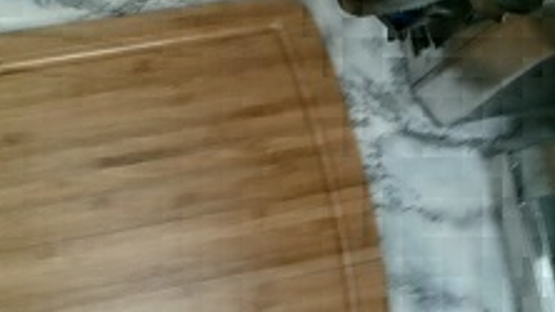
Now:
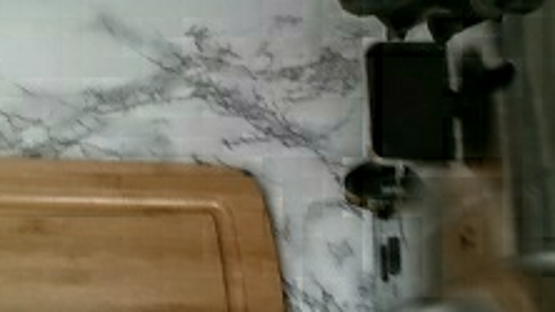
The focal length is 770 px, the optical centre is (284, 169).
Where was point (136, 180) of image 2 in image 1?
[208, 18]
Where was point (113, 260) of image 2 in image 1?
[207, 81]
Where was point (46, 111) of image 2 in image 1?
out of view
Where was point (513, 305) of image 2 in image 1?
[520, 39]
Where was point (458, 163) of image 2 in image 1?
out of view
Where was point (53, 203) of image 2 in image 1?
[150, 46]
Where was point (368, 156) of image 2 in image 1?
out of view
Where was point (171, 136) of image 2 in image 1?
out of view
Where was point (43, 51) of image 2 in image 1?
out of view
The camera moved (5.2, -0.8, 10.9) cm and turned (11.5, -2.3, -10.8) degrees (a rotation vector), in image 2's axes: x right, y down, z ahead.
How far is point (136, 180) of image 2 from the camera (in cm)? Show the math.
In image 1: (208, 18)
Lens distortion: small
Corrected for the turn = (208, 18) rotated by (-11.5, 2.3, 10.8) degrees = (255, 165)
Shift in x = 255 - 136 = 119 px
Pixels from centre = 255 - 284 = -29 px
Depth = (focal length * move right - pixels from centre * move ahead) / shift = (770 * 5.2 - (-29) * 10.9) / 119 = (4004 - (-316.1)) / 119 = 4320.1 / 119 = 36.3 cm
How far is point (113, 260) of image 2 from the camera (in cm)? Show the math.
In image 1: (207, 81)
Lens distortion: small
Corrected for the turn = (207, 81) rotated by (-11.5, 2.3, 10.8) degrees = (241, 225)
Shift in x = 241 - 113 = 128 px
Pixels from centre = 241 - 284 = -43 px
Depth = (focal length * move right - pixels from centre * move ahead) / shift = (770 * 5.2 - (-43) * 10.9) / 128 = (4004 - (-468.7)) / 128 = 4472.7 / 128 = 34.9 cm
